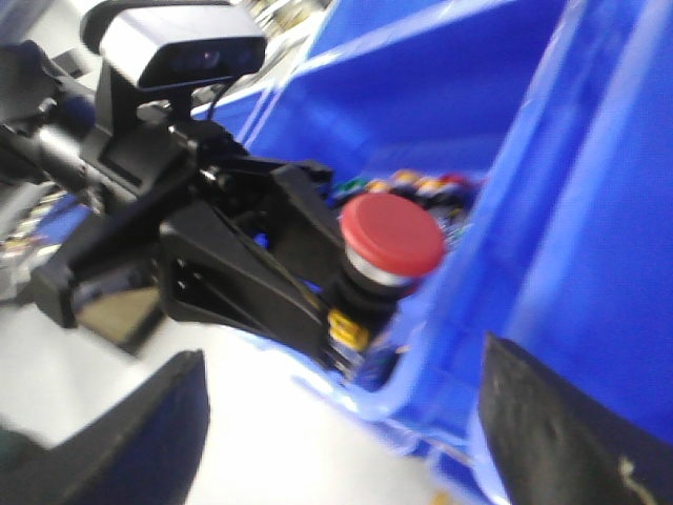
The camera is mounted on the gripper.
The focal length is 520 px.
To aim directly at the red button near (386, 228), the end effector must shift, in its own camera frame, up.
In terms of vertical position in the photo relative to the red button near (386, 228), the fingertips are further down.
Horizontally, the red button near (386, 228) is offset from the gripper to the right.
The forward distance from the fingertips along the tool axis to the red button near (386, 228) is 2.7 inches.
